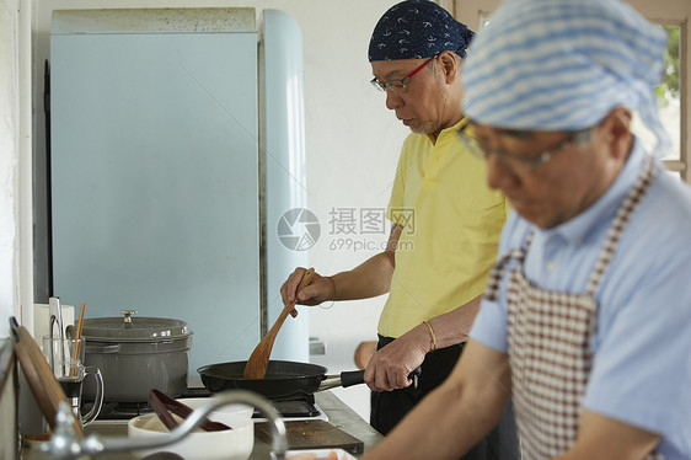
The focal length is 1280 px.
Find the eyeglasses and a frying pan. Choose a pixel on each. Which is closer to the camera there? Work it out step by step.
Eyeglasses: pixel (520, 159), depth ≈ 165.6 cm
Frying pan: pixel (277, 379), depth ≈ 246.5 cm
Compare the depths: 165.6 < 246.5
Closer: eyeglasses
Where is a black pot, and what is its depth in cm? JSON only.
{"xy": [137, 356], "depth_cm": 255.4}
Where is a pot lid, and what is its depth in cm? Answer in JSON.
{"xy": [134, 329], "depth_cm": 257.1}
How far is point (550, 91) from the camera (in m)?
1.63
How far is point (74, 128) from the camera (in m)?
3.08
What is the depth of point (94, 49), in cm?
308.2
